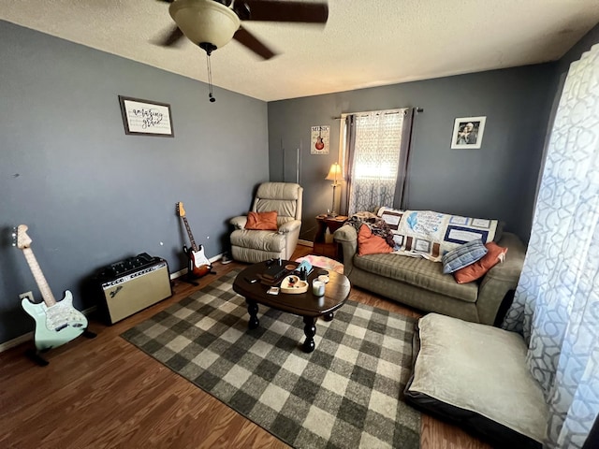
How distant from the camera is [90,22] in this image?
5.29 ft

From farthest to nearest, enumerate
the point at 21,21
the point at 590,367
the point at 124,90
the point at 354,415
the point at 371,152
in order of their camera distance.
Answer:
the point at 371,152, the point at 124,90, the point at 21,21, the point at 354,415, the point at 590,367

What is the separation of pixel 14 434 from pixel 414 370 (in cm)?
230

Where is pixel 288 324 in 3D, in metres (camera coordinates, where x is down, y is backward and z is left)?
(0.89, -2.08, 0.10)

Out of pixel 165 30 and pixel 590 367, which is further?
pixel 165 30

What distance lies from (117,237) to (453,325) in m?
3.14

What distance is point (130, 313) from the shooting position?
2166 mm

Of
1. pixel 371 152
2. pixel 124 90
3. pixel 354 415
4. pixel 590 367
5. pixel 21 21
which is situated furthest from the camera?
pixel 371 152

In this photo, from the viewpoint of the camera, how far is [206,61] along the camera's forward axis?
227 centimetres

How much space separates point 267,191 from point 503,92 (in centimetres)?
306

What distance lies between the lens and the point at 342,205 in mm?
3576

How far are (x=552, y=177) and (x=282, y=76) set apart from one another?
2.58 meters

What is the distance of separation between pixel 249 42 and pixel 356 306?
250cm

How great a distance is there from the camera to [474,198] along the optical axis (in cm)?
269

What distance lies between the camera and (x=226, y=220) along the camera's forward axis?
138 inches

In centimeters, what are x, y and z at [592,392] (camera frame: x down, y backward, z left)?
(66, -91, -114)

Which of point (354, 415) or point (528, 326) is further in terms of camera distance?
point (528, 326)

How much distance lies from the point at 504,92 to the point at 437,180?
1.03 m

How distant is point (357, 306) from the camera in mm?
2354

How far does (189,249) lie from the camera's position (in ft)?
8.95

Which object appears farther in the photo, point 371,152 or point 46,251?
point 371,152

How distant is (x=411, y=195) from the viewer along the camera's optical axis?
9.98 ft

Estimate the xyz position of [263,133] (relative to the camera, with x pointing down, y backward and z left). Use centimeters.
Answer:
(-155, -396, 61)
